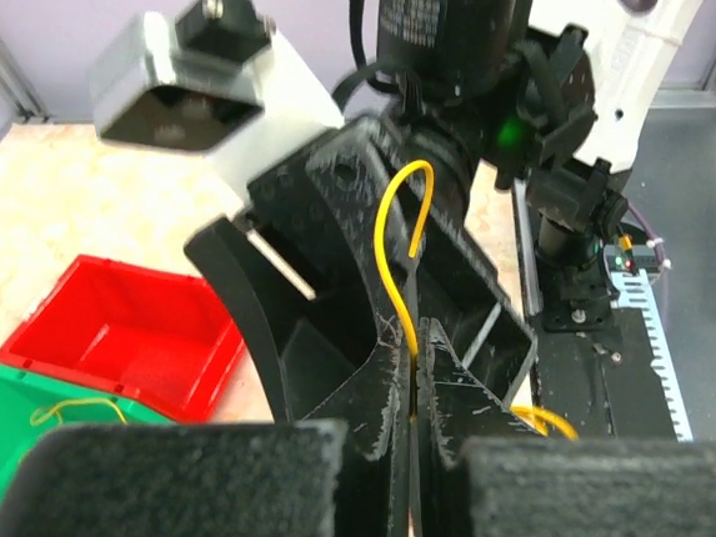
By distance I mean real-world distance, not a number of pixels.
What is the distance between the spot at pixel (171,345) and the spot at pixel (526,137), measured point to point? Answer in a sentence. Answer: That's roughly 16.8 inches.
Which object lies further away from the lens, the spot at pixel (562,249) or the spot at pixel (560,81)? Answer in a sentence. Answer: The spot at pixel (562,249) is farther.
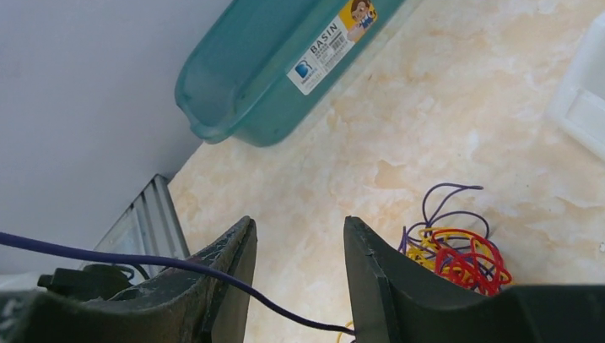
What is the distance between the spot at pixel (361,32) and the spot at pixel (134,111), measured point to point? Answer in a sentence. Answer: That's roughly 14.8 inches.
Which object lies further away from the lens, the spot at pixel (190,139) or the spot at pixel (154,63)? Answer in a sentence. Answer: The spot at pixel (190,139) is farther.
